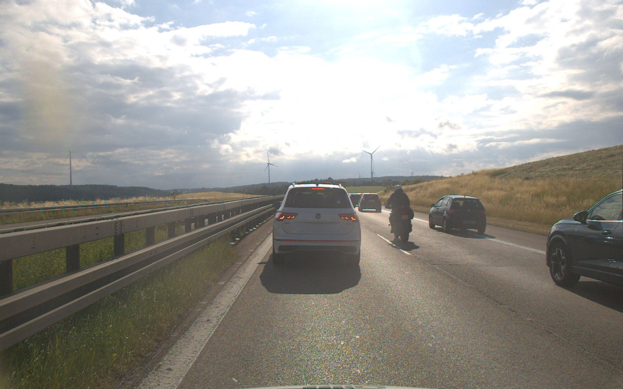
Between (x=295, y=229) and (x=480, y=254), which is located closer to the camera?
(x=295, y=229)

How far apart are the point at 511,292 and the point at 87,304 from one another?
6.06 meters

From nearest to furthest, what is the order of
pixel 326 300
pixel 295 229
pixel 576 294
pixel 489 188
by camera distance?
pixel 326 300, pixel 576 294, pixel 295 229, pixel 489 188

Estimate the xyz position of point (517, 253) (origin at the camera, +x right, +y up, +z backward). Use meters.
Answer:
(5.17, -1.55, -13.52)

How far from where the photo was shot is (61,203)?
3492cm

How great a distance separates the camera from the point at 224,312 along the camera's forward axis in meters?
6.65

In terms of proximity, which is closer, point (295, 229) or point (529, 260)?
point (295, 229)

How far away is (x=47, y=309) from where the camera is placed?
4273 millimetres

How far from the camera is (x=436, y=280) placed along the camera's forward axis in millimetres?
9038

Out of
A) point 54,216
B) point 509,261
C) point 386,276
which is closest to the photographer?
point 386,276

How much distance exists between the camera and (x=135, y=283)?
660cm

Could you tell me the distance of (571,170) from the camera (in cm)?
6825

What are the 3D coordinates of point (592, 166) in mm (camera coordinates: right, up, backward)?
(34919, 3021, -66257)

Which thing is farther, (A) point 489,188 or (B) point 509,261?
(A) point 489,188

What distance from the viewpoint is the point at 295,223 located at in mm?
10093

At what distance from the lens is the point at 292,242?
10.3 m

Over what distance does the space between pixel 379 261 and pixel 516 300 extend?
4.31m

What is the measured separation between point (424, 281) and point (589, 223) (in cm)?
273

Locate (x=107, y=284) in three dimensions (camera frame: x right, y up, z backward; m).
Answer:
(-2.14, -0.91, -5.37)

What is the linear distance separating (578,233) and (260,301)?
515 centimetres

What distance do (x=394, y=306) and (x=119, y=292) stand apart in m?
3.46

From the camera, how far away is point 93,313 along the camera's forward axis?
5311mm

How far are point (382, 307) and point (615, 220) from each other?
372 cm
